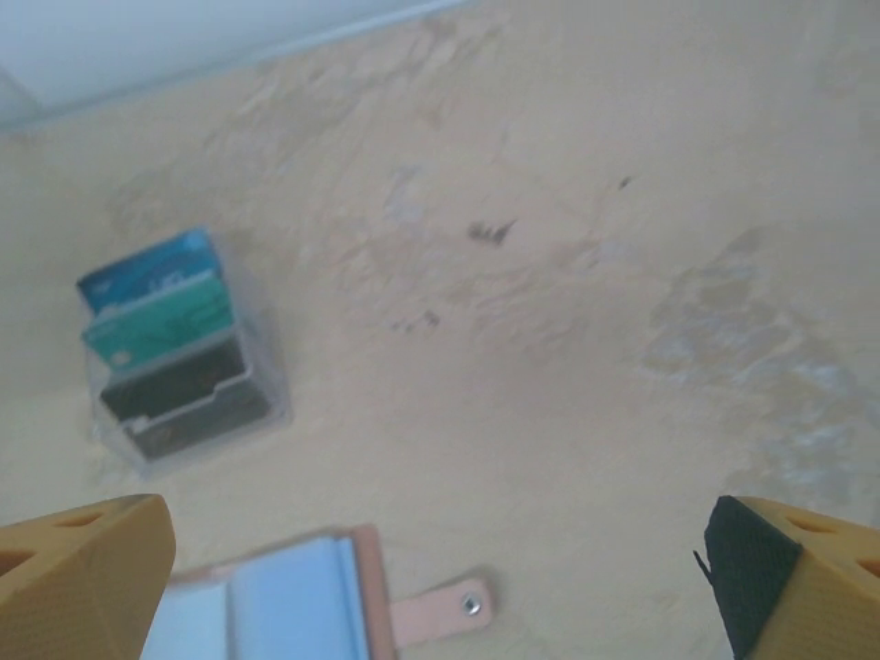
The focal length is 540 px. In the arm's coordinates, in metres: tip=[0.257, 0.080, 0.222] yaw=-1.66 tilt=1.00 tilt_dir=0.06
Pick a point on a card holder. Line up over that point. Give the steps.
Card holder: at (275, 605)
Going straight down, the gripper lands at: (537, 595)
Error right in the image ~ -0.138 m
Error up in the image ~ -0.005 m
Image right, in the arm's axes = (cos(yaw), sin(yaw)) = (cos(-1.66), sin(-1.66)) = (-0.089, -0.996)
Image up, in the arm's axes = (-sin(yaw), cos(yaw)) = (0.996, -0.089)
Move = error right * image right + error up * image up = -0.138 * (-0.089, -0.996) + (-0.005) * (0.996, -0.089) = (0.007, 0.138) m
Target = tip + move = (0.257, 0.080) + (0.007, 0.138) = (0.264, 0.218) m
Length of the move = sqrt(0.007**2 + 0.138**2) = 0.138 m
Lined up to begin with (within 0.02 m)? 0.138 >= 0.02, so no
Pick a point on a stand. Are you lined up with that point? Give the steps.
Stand: at (261, 391)
Going straight down, the gripper lands at: (537, 595)
Error right in the image ~ -0.157 m
Error up in the image ~ 0.113 m
Image right, in the arm's axes = (cos(yaw), sin(yaw)) = (cos(-1.66), sin(-1.66)) = (-0.089, -0.996)
Image up, in the arm's axes = (-sin(yaw), cos(yaw)) = (0.996, -0.089)
Move = error right * image right + error up * image up = -0.157 * (-0.089, -0.996) + 0.113 * (0.996, -0.089) = (0.127, 0.146) m
Target = tip + move = (0.257, 0.080) + (0.127, 0.146) = (0.384, 0.226) m
Length of the move = sqrt(0.127**2 + 0.146**2) = 0.194 m
Lined up (within 0.02 m)? 0.194 >= 0.02, so no
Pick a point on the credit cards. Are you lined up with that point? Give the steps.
Credit cards: at (158, 319)
Going straight down, the gripper lands at: (537, 595)
Error right in the image ~ -0.217 m
Error up in the image ~ 0.153 m
Image right, in the arm's axes = (cos(yaw), sin(yaw)) = (cos(-1.66), sin(-1.66)) = (-0.089, -0.996)
Image up, in the arm's axes = (-sin(yaw), cos(yaw)) = (0.996, -0.089)
Move = error right * image right + error up * image up = -0.217 * (-0.089, -0.996) + 0.153 * (0.996, -0.089) = (0.172, 0.203) m
Target = tip + move = (0.257, 0.080) + (0.172, 0.203) = (0.429, 0.283) m
Length of the move = sqrt(0.172**2 + 0.203**2) = 0.266 m
Lined up (within 0.02 m)? 0.266 >= 0.02, so no
